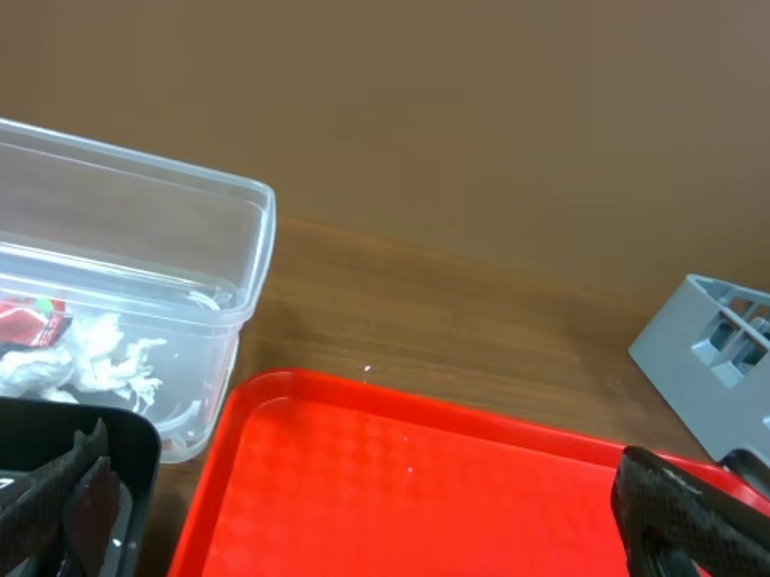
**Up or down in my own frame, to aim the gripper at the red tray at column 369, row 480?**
Down.

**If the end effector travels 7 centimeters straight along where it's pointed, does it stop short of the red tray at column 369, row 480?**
Yep.

